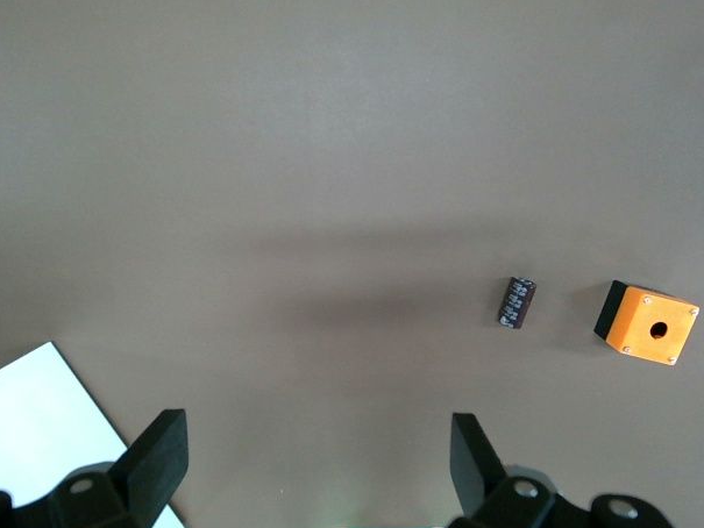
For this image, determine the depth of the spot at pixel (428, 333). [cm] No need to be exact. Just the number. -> 60
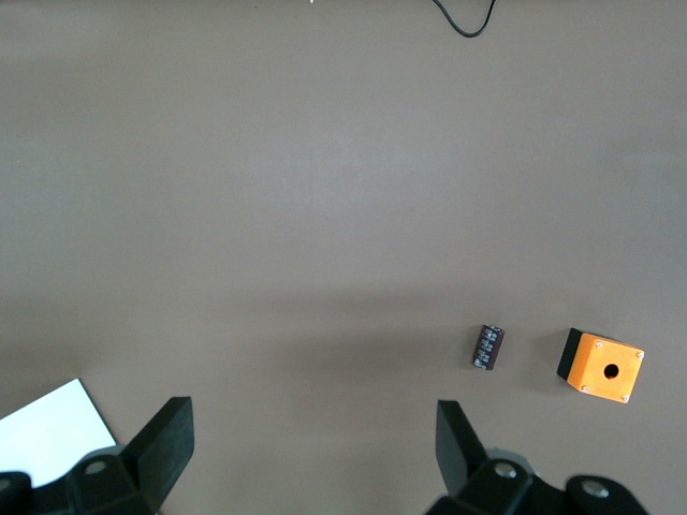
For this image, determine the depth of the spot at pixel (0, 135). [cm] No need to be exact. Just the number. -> 61
